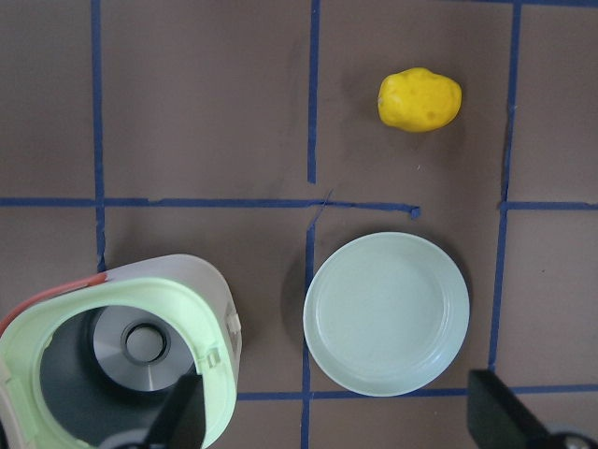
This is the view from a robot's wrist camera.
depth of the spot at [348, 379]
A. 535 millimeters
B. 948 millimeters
A
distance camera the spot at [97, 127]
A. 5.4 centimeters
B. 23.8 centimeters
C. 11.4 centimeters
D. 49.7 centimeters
D
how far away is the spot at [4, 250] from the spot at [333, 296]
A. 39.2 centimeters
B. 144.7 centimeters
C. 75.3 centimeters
A
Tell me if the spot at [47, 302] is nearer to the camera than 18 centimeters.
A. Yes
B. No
B
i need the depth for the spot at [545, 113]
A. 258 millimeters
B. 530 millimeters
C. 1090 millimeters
B
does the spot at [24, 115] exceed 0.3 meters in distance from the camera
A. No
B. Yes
B
